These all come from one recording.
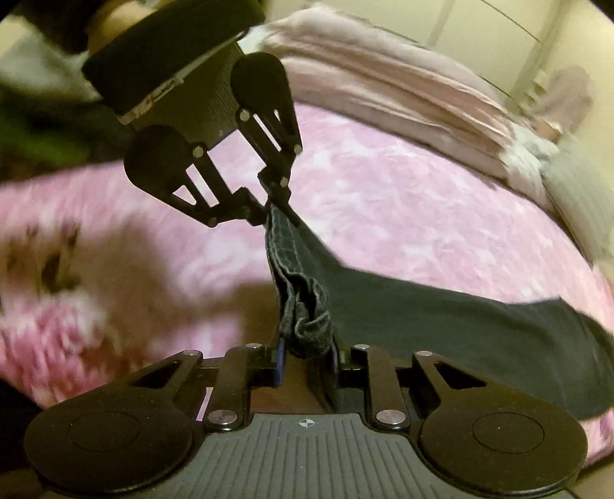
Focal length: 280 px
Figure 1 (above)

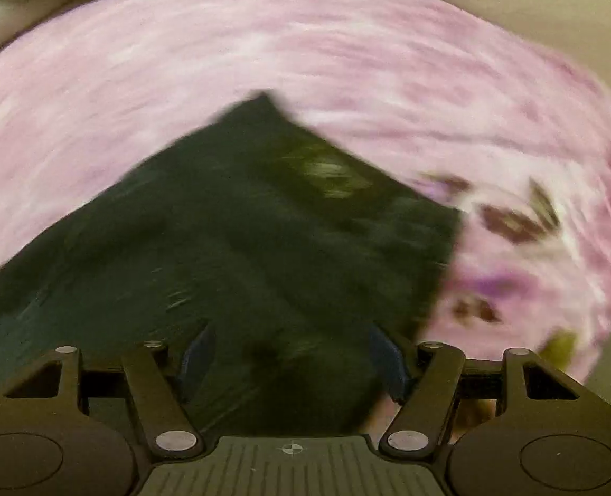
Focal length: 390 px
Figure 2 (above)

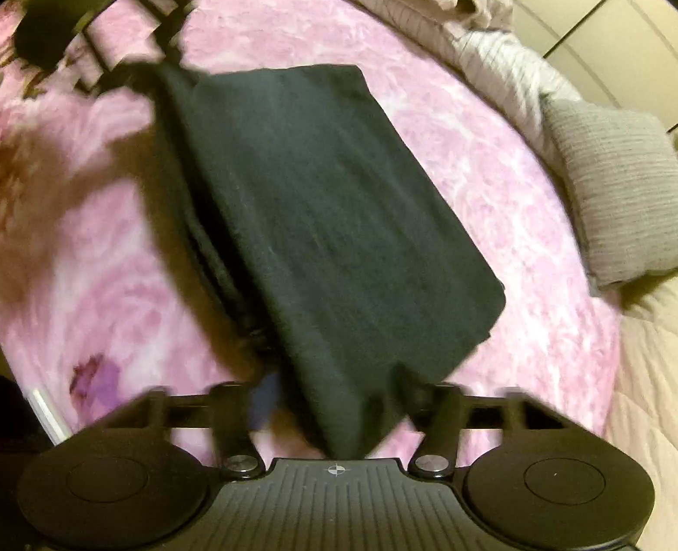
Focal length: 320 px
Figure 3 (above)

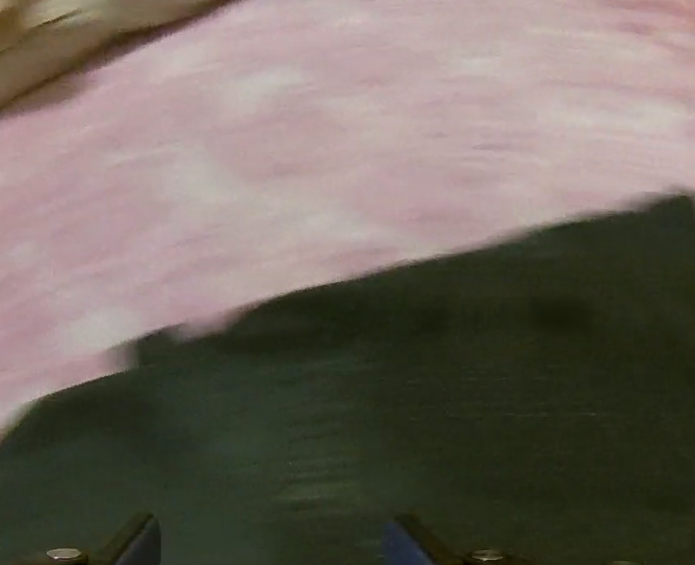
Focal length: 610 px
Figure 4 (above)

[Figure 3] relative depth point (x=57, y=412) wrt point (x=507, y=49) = -40.8 centimeters
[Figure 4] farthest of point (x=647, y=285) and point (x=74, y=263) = Point (x=74, y=263)
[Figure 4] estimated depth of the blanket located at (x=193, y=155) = 47.6 centimeters
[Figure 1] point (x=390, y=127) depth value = 70.5 centimeters
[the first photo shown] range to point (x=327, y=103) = 69.2 centimeters
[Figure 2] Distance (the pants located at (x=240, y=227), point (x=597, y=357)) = 27.1 centimeters
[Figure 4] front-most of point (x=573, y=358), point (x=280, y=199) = Point (x=573, y=358)
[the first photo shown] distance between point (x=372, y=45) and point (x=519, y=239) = 65.0 centimeters
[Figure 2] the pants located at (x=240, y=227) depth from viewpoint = 24.7 centimeters
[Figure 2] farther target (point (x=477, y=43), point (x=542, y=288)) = Point (x=477, y=43)
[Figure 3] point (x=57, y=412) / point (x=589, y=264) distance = 70.8 centimeters
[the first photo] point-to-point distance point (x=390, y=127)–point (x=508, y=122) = 36.9 centimeters
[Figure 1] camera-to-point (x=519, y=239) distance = 60.4 centimeters
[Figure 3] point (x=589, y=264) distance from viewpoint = 46.3 centimeters
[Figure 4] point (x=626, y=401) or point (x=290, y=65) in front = Point (x=626, y=401)
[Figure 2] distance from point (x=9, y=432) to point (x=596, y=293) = 33.7 centimeters
